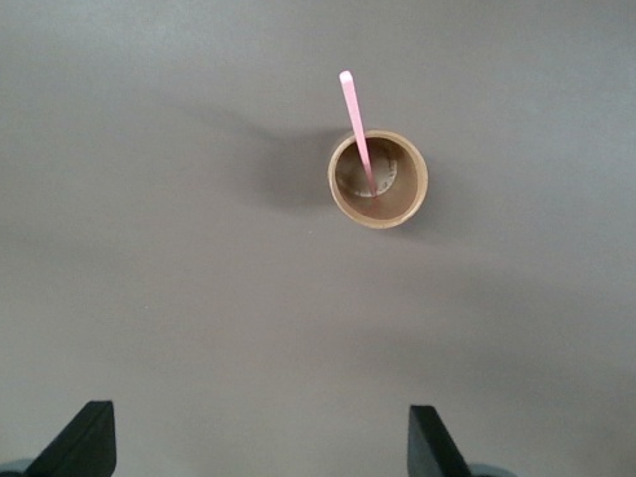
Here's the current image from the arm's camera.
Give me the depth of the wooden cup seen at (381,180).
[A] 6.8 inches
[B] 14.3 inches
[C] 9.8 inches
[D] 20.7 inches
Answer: D
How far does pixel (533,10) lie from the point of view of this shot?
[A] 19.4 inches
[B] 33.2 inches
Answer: A
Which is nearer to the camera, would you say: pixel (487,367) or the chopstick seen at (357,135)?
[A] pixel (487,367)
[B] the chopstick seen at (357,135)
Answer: B
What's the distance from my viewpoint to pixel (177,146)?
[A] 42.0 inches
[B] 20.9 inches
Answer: B
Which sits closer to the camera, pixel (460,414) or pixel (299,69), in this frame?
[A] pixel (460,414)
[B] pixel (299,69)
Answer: B
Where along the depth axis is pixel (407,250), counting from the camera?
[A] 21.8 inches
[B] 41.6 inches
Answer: A
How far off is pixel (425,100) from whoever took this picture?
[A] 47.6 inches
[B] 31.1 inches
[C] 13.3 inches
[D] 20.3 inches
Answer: D
